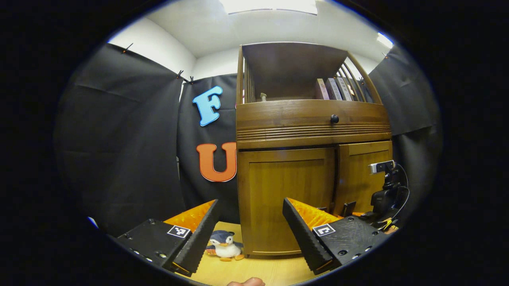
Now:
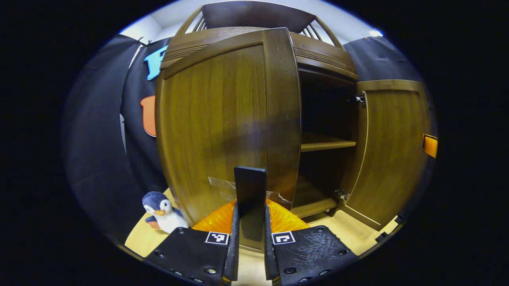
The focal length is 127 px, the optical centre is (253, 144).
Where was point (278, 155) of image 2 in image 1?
hidden
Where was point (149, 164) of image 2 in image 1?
[204, 201]
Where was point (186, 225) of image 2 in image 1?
[241, 255]
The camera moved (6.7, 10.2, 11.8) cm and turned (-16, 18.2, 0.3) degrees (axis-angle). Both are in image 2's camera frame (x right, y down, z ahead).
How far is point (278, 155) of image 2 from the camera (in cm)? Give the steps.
Match in image 1: hidden, so can't triangulate
Depth by eye ≈ 13.2 cm
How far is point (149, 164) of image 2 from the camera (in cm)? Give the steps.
Match in image 1: (204, 201)
Lens distortion: too large to triangulate
Depth by eye ≈ 56.4 cm
